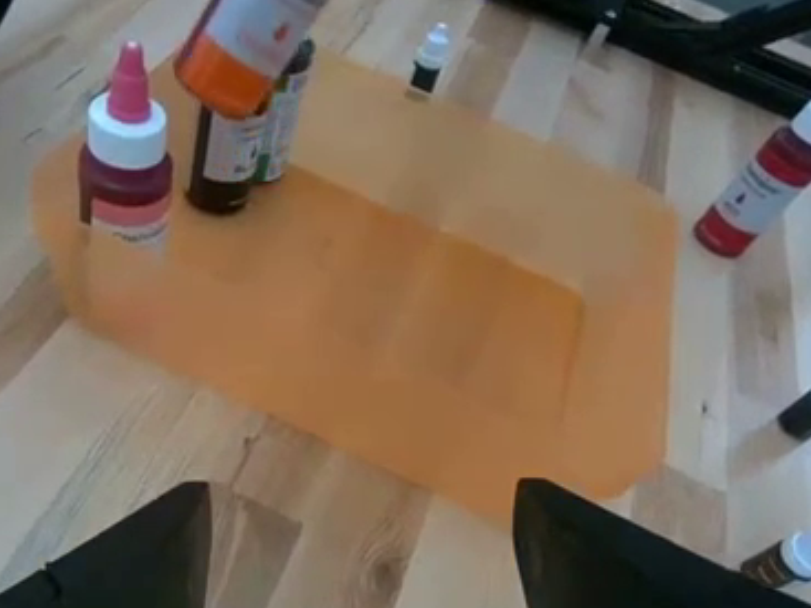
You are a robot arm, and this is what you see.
Input: In gripper terms, how much left/right and up/down until the tool tip points at the small bottle at (792, 160)? In m, please. Answer in a sentence.
Output: Adjust 0.271 m to the right and 0.042 m up.
Input: What's the left-right separation from the fingertips to the pink-capped bottle at (124, 160)? In m, please. Answer in a sentence.
Output: I'd say 0.073 m to the left.
Input: I need the approach-axis distance from the fingertips to the pink-capped bottle at (124, 160). In m, please. Tell me briefly.
Output: 0.163 m forward.
Input: In the end effector's frame, where vertically is the pink-capped bottle at (124, 160) compared with the gripper's line of pointing? In m, please. Tell me briefly.
Output: Estimate: 0.047 m up.
